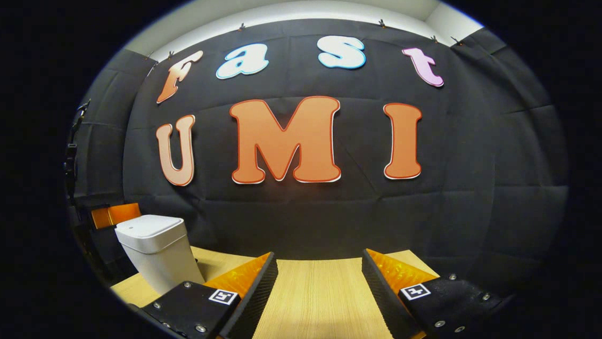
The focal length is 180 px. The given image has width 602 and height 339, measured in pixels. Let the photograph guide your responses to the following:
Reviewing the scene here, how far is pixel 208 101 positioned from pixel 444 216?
1170 millimetres

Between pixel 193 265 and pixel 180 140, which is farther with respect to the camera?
pixel 180 140

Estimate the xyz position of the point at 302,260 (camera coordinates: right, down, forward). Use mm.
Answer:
(-2, 429, 619)

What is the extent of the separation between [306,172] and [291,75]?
404 mm

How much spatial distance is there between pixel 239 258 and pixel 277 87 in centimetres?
80.8

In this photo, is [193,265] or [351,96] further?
[351,96]

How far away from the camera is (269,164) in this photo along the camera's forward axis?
56.5cm

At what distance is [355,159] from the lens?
55.3 cm

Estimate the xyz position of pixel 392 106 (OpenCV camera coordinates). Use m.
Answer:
(0.331, -0.272, 0.527)

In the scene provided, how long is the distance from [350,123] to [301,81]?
247 mm

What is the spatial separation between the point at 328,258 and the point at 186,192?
0.670 m

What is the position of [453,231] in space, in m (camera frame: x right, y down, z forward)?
(0.761, 0.343, 0.539)

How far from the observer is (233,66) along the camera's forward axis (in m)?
0.546

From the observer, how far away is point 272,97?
54.5 cm

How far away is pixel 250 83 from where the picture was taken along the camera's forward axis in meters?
0.546

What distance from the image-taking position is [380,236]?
58.1 centimetres

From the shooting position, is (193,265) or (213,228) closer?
(193,265)

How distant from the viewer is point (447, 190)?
0.538 meters

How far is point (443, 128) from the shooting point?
0.521 meters

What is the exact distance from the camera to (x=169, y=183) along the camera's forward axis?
0.585 metres

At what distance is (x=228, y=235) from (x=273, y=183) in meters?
0.334
